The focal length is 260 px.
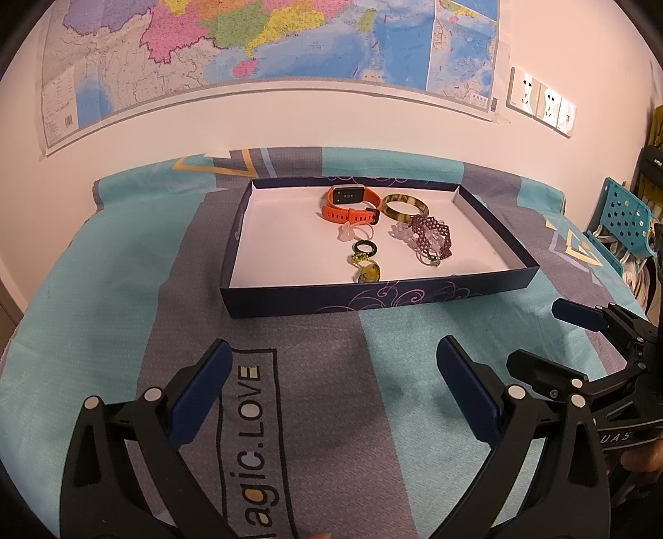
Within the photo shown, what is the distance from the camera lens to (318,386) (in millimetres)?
146

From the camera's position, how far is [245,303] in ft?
0.55

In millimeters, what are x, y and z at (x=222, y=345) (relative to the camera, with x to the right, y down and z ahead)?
(-47, 33, 96)

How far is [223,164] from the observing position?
1.126 feet

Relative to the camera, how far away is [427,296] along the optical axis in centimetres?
19.4

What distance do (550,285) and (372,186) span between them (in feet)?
0.88

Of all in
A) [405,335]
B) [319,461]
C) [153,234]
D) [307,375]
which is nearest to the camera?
[319,461]

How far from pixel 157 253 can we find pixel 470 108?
0.51 meters

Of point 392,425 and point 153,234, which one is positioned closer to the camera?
point 392,425

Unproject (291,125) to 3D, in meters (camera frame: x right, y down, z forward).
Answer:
(-0.063, -0.215, 0.340)

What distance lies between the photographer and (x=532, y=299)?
0.686 feet

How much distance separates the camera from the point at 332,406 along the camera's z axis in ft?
0.45

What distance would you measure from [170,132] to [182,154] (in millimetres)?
45

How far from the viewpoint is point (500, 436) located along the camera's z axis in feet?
0.16

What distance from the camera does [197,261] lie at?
0.22 m

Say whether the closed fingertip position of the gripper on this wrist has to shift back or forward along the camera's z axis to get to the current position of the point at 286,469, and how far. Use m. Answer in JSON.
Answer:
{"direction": "back", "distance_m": 0.026}

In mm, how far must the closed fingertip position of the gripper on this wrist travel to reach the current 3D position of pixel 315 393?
45

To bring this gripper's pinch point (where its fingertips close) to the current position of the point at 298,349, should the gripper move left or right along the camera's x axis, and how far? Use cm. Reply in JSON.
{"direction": "left", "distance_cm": 2.3}

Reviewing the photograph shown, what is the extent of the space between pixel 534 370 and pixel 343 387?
0.380 feet

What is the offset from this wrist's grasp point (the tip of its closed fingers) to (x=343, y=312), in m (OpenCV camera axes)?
(0.008, -0.001, 0.061)

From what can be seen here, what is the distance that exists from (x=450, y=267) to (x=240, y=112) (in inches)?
13.95

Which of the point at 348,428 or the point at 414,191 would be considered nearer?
the point at 348,428

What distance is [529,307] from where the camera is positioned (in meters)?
0.20

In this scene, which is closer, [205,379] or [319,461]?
[205,379]

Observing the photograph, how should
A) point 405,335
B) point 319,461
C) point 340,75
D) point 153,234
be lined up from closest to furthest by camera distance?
point 319,461, point 405,335, point 153,234, point 340,75

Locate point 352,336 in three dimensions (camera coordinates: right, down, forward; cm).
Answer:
(1.3, 4.9, 17.6)

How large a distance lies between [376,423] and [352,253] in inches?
6.09
